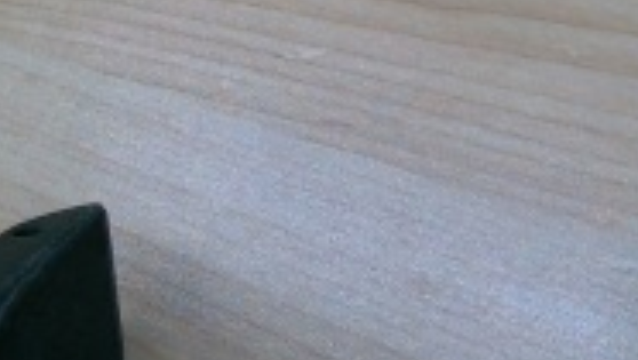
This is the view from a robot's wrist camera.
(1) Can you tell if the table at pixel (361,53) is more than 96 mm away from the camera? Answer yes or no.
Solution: yes
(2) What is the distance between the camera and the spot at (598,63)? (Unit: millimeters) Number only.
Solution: 122
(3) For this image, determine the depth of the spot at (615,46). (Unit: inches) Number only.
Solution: 4.9
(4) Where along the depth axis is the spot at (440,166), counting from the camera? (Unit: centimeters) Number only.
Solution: 11.4
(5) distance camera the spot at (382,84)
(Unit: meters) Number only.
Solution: 0.122
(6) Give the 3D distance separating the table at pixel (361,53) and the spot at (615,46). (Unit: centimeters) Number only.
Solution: 4.3
